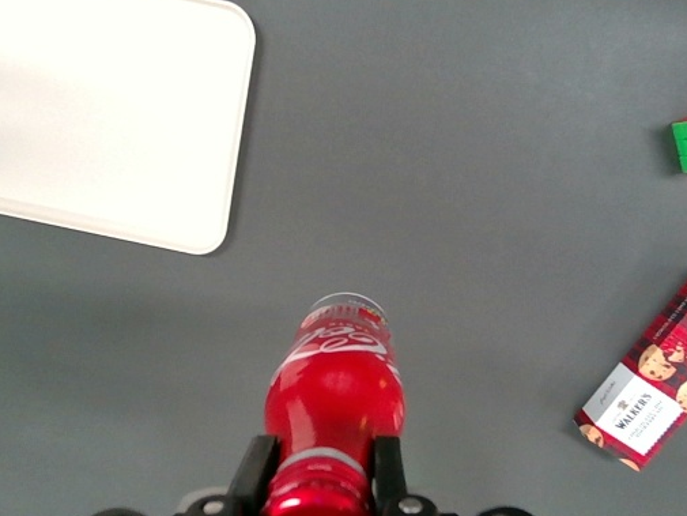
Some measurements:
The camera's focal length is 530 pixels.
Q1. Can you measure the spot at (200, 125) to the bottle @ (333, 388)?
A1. 0.470 metres

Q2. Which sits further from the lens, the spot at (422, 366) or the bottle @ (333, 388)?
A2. the spot at (422, 366)

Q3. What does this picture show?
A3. It shows a gripper holding a red bottle over a grey surface, with a pale tray, a Walkers box and part of a green object around it.

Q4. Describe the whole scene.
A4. A black gripper holds a red Coca-Cola bottle by its neck end above a plain grey surface. A pale tray is partly in view at the upper left, and a red Walkers box with pictures of cookies is at the right. A bit of a green object shows at the right edge, above the box.

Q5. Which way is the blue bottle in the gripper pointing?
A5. The bottle is red, not blue; its base points up the image.

